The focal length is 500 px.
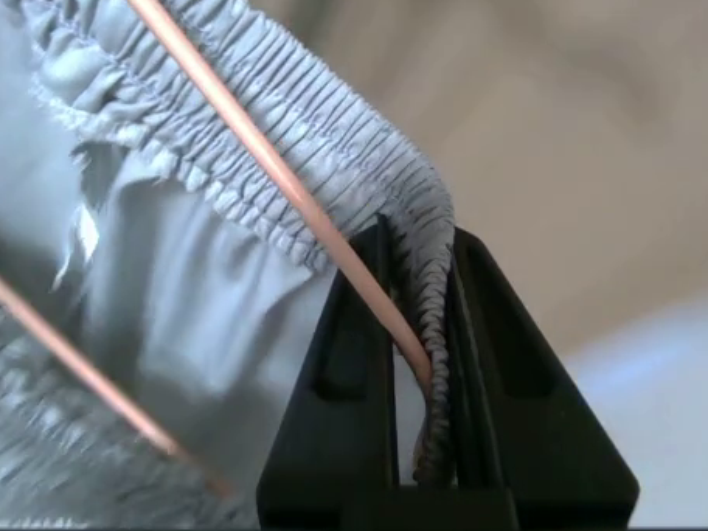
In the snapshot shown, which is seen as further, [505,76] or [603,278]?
[603,278]

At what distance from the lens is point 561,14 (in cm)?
54.5

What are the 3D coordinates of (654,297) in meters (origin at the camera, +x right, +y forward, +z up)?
(0.507, 0.832, -0.053)

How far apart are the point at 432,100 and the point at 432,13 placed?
12.3 centimetres

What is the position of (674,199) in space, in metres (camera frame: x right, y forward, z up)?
(0.476, 0.729, 0.099)

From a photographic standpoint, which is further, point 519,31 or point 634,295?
point 634,295

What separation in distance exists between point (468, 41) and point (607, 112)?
216mm

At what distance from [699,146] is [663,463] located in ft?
1.627

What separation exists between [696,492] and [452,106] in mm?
689

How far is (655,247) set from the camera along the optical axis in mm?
792

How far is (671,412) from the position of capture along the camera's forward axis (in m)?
0.800

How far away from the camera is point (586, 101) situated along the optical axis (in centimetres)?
63.6

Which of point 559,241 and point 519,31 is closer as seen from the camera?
point 519,31

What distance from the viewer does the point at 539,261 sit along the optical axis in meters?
0.907

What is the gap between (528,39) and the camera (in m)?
0.574

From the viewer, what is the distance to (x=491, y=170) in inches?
29.84

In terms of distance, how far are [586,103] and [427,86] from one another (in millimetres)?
205

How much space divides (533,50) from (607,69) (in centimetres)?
9.6

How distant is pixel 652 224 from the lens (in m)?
0.774

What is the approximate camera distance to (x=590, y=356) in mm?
932

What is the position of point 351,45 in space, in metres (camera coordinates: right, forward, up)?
(-0.003, 0.616, 0.269)
